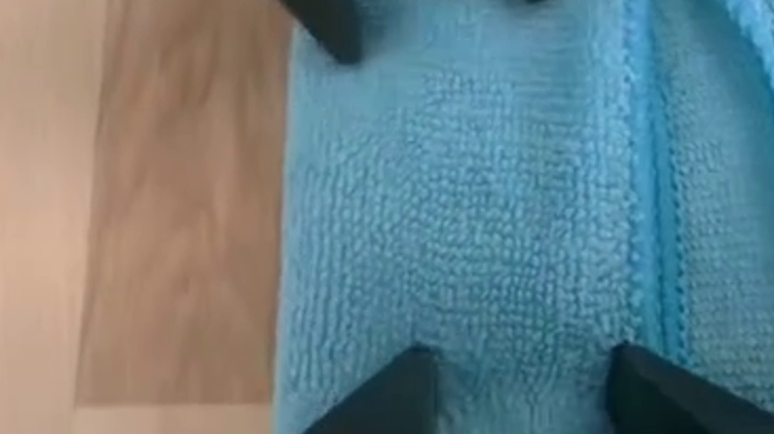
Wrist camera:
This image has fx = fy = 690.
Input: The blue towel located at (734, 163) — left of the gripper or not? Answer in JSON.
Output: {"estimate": false}
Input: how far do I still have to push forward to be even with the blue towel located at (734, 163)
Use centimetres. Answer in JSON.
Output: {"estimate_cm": 1.6}
